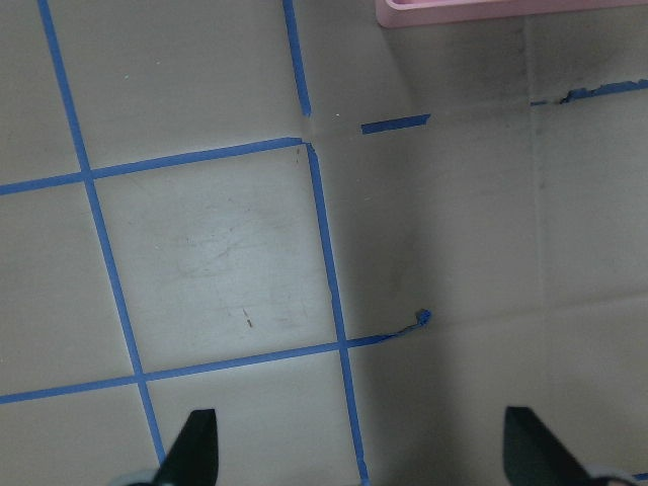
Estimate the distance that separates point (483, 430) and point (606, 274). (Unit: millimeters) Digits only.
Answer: 238
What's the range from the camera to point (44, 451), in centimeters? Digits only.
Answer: 56.7
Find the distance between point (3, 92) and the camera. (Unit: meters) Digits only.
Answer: 0.478
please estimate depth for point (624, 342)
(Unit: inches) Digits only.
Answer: 22.2
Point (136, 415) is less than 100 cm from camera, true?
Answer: yes
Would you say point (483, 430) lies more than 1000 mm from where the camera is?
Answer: no
